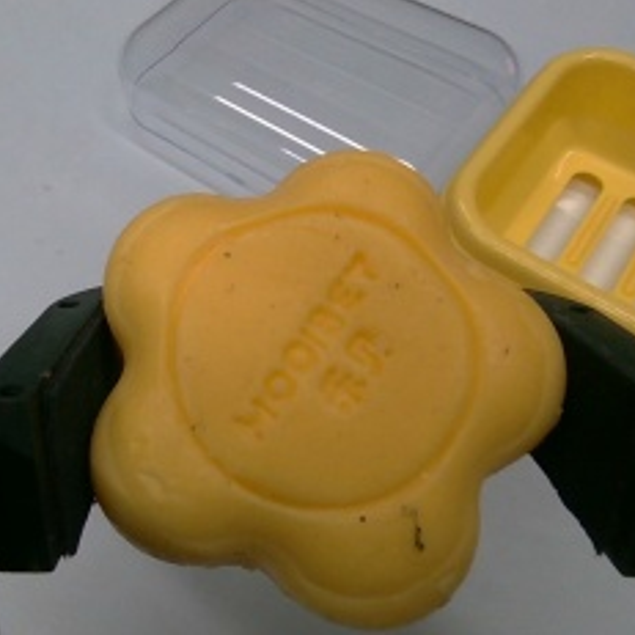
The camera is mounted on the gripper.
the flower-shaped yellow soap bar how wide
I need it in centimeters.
5.6 centimetres
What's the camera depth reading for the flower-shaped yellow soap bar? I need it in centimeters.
6.8 centimetres
